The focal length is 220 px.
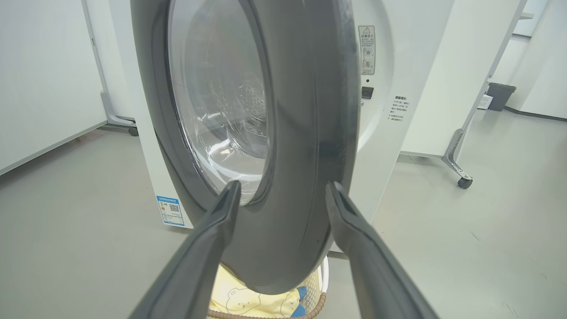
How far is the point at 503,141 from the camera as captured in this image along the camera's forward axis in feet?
5.378

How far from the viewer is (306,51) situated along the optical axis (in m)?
0.109

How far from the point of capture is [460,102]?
100.6 cm

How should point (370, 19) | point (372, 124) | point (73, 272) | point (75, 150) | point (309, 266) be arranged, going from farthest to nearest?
point (75, 150)
point (73, 272)
point (372, 124)
point (370, 19)
point (309, 266)

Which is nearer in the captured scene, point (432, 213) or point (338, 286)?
point (338, 286)

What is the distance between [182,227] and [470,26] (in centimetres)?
129.4

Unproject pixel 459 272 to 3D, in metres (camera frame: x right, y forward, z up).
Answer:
(0.510, 0.635, -0.330)

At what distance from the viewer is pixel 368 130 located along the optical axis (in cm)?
44.4

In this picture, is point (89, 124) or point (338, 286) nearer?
point (338, 286)

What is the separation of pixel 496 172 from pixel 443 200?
0.569 meters

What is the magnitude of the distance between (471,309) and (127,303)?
0.827 m

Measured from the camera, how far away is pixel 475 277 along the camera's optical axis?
622 mm

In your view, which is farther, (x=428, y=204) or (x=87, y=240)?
(x=428, y=204)

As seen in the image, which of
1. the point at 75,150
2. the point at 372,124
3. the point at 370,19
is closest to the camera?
the point at 370,19

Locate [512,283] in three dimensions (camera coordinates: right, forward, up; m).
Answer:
(0.660, 0.611, -0.357)

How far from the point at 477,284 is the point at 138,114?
3.207 ft

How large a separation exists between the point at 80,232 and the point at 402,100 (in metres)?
0.911

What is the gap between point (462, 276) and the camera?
2.052 feet

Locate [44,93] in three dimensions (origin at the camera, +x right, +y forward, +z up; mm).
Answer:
(-973, 847, 270)

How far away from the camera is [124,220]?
69.4cm

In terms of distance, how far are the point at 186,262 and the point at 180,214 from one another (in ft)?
2.049

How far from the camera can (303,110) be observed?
123mm

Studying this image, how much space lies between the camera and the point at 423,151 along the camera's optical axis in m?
1.142
